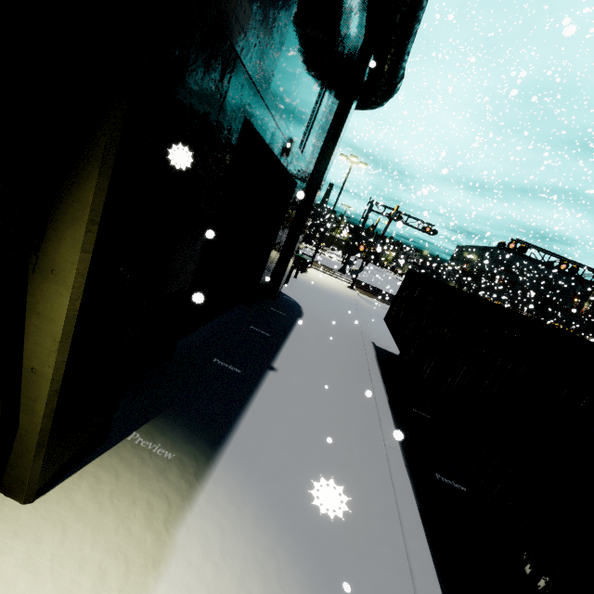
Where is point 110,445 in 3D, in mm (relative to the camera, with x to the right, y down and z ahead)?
(-2253, 1803, 3596)

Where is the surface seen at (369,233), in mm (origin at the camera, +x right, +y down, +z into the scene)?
(5968, -5208, 24328)

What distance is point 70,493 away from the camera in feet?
9.70

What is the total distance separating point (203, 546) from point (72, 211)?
3295 mm

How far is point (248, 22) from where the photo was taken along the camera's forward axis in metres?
3.70

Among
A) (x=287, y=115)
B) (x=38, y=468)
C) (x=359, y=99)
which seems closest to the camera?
(x=38, y=468)

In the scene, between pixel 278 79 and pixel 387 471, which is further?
pixel 278 79

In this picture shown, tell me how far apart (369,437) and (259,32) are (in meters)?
6.90

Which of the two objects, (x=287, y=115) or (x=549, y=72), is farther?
(x=549, y=72)

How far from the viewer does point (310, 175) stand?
37.2 feet

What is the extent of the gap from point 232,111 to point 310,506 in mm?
5480

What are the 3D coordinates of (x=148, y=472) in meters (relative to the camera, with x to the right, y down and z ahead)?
(-1.73, 2.05, 3.46)

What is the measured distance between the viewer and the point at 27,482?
266 cm

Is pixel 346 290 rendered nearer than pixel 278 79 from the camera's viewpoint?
No

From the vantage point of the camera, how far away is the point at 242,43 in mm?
3764

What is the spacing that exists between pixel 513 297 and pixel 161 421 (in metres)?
76.1

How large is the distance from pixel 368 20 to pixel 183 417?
40.5ft

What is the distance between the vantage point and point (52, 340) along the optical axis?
7.67 ft

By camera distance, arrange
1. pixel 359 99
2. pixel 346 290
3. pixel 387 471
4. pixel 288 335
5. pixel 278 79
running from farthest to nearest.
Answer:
pixel 346 290
pixel 359 99
pixel 288 335
pixel 278 79
pixel 387 471

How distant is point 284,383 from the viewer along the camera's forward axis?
652 centimetres

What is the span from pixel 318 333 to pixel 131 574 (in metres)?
8.49

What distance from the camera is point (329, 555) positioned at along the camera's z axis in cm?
338

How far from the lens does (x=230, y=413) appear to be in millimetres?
4938
